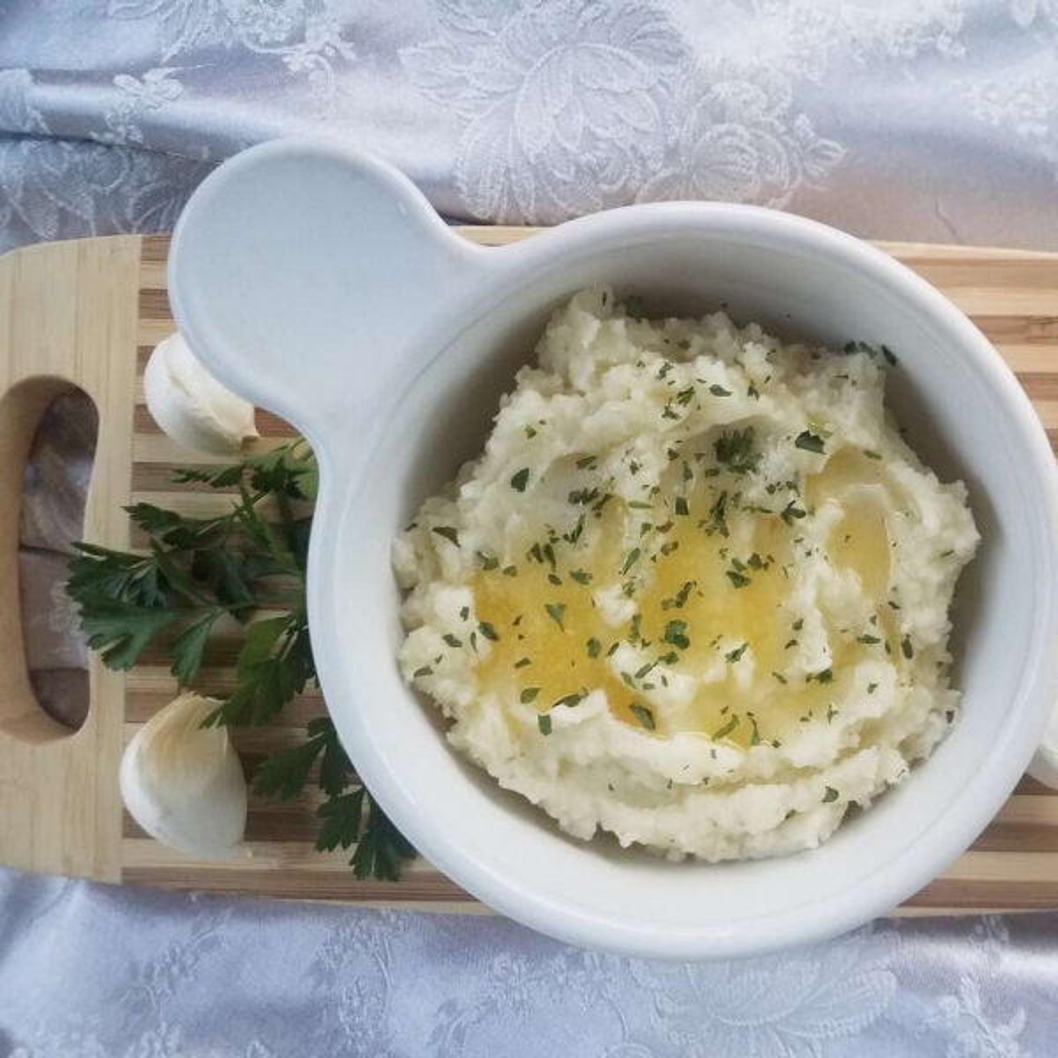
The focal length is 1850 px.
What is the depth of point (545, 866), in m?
0.353
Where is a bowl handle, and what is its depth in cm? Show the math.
Pixel: (311, 277)
Edges: (173, 305), (480, 249)
Size in pixels = sqrt((480 - 173)^2 + (305 - 249)^2) = 312 px
Actual size: about 5.7 cm
Depth = focal length * actual size / size in pixels = 1850 * 5.7 / 312 = 33.8 cm
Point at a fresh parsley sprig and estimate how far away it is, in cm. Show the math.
Pixel: (237, 591)
Edges: (177, 471), (378, 877)
Size in pixels = sqrt((378 - 177)^2 + (877 - 471)^2) = 453 px
Actual size: about 10.0 cm
Depth = focal length * actual size / size in pixels = 1850 * 10.0 / 453 = 40.8 cm
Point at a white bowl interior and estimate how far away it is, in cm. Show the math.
Pixel: (640, 880)
Edges: (508, 912), (905, 298)
Size in pixels = sqrt((905 - 508)^2 + (912 - 298)^2) = 731 px
Actual size: about 13.8 cm
Depth = focal length * actual size / size in pixels = 1850 * 13.8 / 731 = 34.9 cm
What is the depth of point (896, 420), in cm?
36.8
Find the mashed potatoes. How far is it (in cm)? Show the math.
Pixel: (690, 588)
Edges: (452, 487), (954, 704)
Size in pixels = sqrt((954 - 452)^2 + (704 - 487)^2) = 547 px
Actual size: about 10.4 cm
Depth = focal length * actual size / size in pixels = 1850 * 10.4 / 547 = 35.2 cm
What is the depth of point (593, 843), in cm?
36.6
